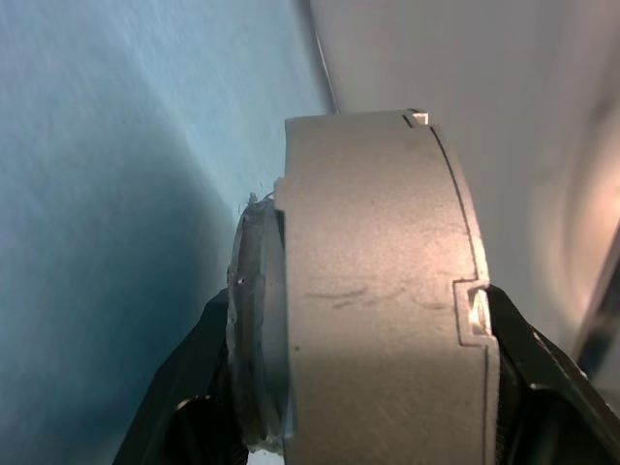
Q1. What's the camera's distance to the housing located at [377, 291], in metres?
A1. 0.060 m

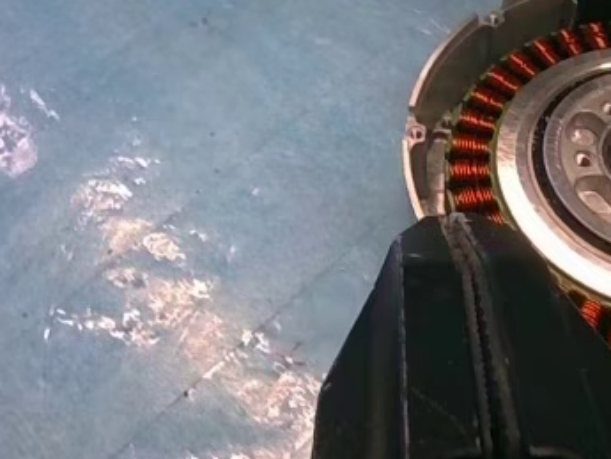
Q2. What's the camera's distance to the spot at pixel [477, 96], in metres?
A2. 0.146 m

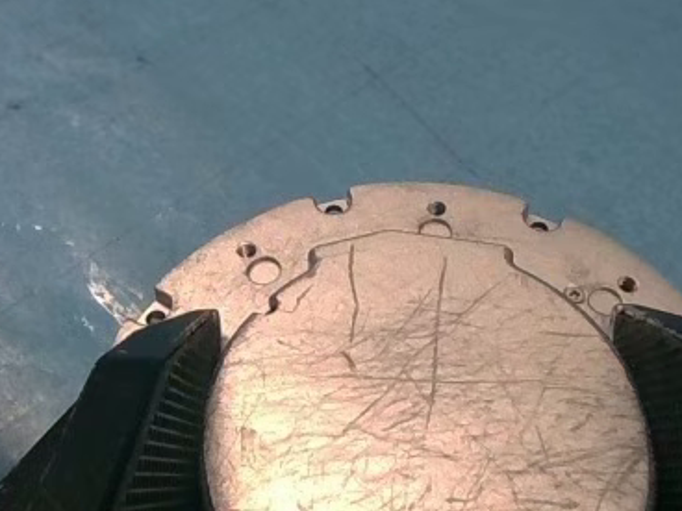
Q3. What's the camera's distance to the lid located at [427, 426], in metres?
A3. 0.091 m

